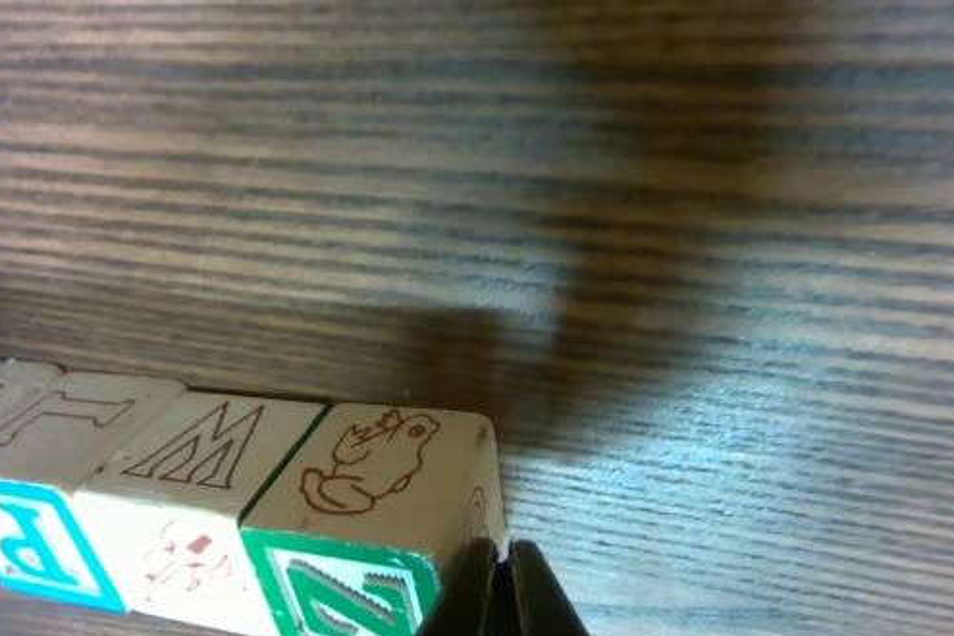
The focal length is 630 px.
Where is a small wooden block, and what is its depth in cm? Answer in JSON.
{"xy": [382, 498], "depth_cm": 9.1}
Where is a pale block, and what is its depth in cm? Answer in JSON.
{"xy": [6, 480], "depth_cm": 9.9}
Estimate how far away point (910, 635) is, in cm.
10.8
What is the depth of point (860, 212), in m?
0.08
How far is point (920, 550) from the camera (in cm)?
9.9
